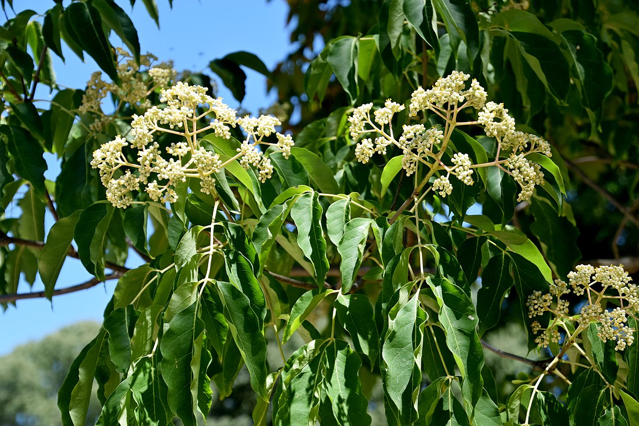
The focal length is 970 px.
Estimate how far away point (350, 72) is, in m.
0.994
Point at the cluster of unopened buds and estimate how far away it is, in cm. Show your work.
Position in the image: (440, 134)
Opposite edges: (348, 119), (549, 151)
Size in the image = √((549 - 348)² + (151 - 119)²) = 204 px
Actual size ≈ 16.3 cm
Depth = focal length × actual size / size in the image = 970 × 16.3 / 204 = 77.5 cm
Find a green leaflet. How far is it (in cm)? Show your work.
Position in the image: (461, 335)
Opposite edges: (446, 279), (478, 400)
Size in the image = √((478 - 446)² + (400 - 279)²) = 125 px
Actual size ≈ 9.0 cm
Depth = focal length × actual size / size in the image = 970 × 9.0 / 125 = 69.8 cm
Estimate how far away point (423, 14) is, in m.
0.865
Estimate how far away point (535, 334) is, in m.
0.836
